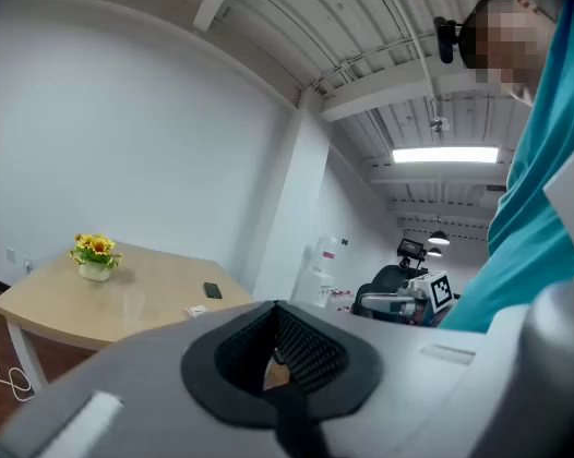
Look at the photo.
> Find which of point (326, 84) and point (204, 266) lies farther from the camera.
point (326, 84)
> Is point (160, 265) nearer the camera than point (270, 122) is? (Y/N)
Y
> Measure the straight-line distance from point (270, 122) to point (326, 84). (in centimeters)
88 centimeters
> closer one? point (180, 83) / point (331, 125)
point (180, 83)
> From this vantage point, how far off is point (348, 176), in centimeters?
266 centimeters
> What is the true 3D distance from point (331, 125) to point (180, 83), in centimeters?
171 centimeters
> dist point (348, 176) to point (160, 265), in centimeters?
280 centimeters
